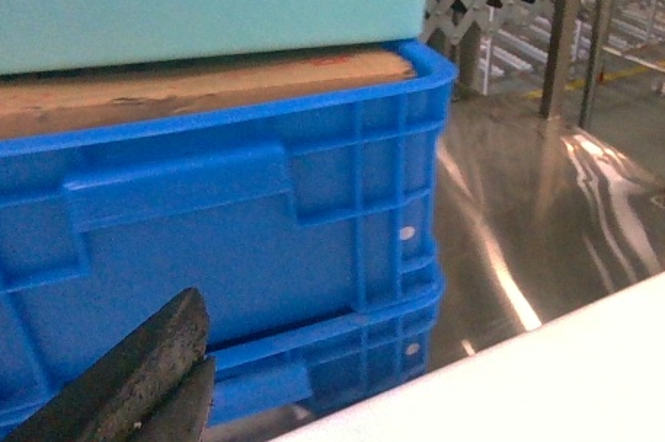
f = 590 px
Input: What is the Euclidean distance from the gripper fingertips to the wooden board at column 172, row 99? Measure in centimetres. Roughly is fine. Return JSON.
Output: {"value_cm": 28}
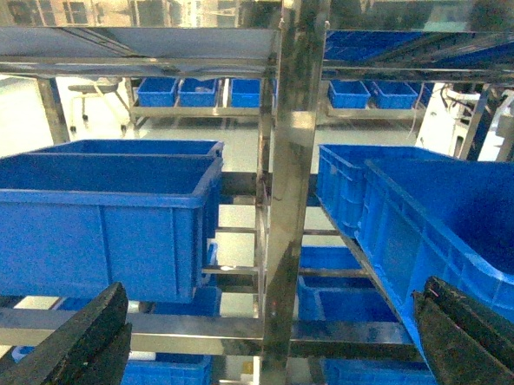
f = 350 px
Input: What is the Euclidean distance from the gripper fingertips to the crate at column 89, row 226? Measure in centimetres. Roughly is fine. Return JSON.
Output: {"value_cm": 45}
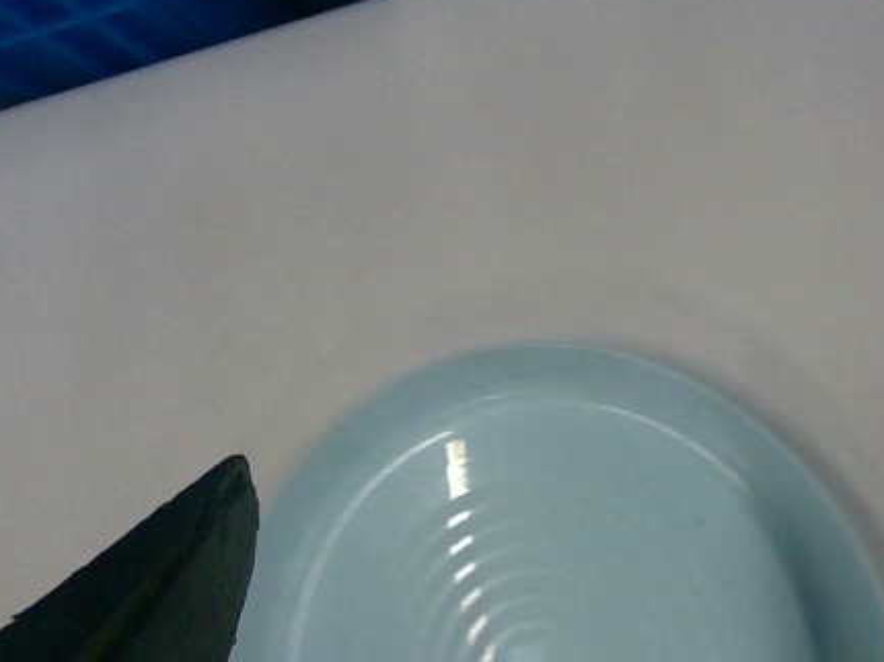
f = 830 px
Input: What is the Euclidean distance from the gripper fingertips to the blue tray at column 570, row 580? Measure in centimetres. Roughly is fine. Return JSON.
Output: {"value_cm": 14}
